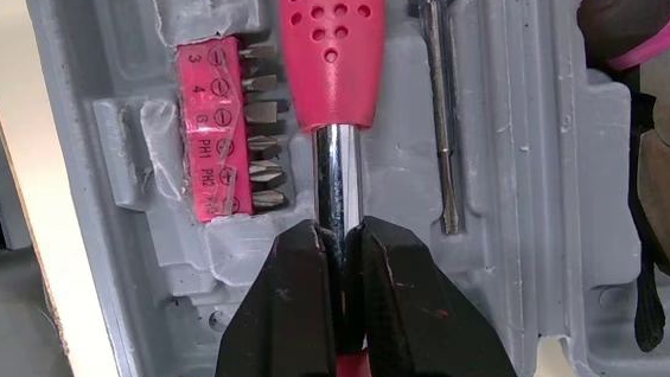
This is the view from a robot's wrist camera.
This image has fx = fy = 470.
Tip to tip, the pink bit holder measures about 5cm.
Given the hammer and the slim test screwdriver, the farther one from the lens is the slim test screwdriver.
